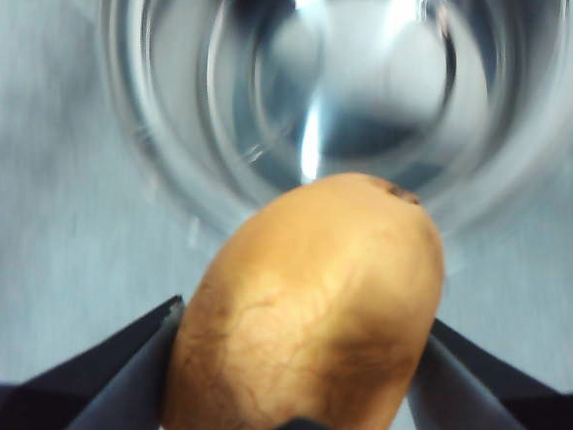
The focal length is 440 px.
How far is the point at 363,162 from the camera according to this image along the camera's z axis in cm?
29.7

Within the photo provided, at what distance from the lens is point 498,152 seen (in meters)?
0.23

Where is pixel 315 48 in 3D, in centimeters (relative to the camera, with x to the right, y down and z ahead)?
(2.0, -11.4, 30.3)

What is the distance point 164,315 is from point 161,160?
0.407 feet

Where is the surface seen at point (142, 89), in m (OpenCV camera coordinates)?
(-0.074, -0.065, 0.230)

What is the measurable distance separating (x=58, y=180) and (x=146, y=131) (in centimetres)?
20.6

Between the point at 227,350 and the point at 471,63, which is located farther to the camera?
the point at 471,63

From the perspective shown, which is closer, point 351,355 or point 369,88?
point 351,355

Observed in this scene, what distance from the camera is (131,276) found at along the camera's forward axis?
36.9cm

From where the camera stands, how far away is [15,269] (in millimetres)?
390

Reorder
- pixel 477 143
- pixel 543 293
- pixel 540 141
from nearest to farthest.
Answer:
1. pixel 540 141
2. pixel 477 143
3. pixel 543 293

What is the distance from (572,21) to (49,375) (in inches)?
9.70

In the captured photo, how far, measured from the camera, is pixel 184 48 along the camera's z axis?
0.886 ft

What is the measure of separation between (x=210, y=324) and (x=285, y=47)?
10.15 inches

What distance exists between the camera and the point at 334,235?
8.6 centimetres

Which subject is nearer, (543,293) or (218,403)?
(218,403)

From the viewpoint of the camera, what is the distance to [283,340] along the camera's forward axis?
0.08 metres

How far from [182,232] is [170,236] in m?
0.01

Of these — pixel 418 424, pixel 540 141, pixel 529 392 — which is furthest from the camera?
pixel 540 141

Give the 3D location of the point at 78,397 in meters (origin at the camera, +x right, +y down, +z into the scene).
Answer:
(-0.035, 0.031, 0.075)

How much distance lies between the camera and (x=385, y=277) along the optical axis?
0.08 meters

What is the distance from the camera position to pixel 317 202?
9.4 centimetres

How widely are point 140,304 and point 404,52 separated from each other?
10.94 inches
